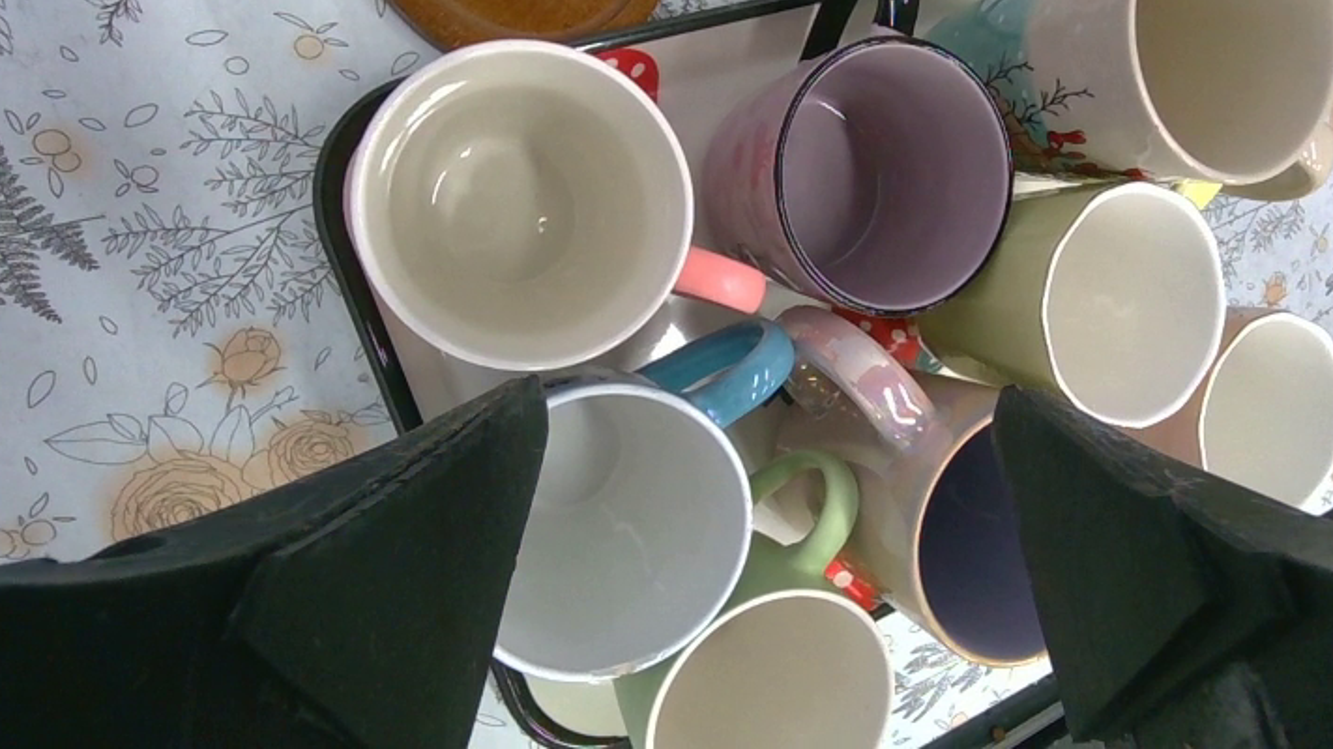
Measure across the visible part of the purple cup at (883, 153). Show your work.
Actual size ≈ 9.3 cm
Endpoints: (783, 283), (957, 58)
Size in the image = √((957 - 783)² + (283 - 58)²) = 284 px
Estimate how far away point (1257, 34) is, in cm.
27.0
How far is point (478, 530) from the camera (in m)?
0.117
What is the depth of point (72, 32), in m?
0.245
